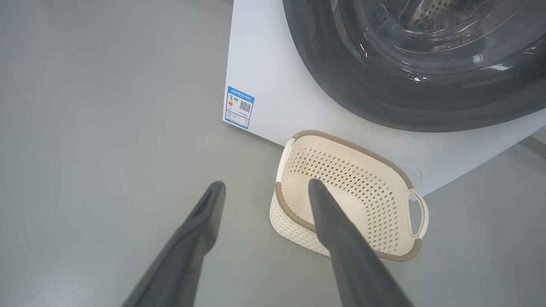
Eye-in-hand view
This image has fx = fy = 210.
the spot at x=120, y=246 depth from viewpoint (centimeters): 33
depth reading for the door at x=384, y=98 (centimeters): 33
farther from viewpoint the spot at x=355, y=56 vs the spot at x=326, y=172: spot at x=326, y=172
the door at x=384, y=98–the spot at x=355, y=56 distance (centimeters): 8
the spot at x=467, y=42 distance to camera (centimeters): 28
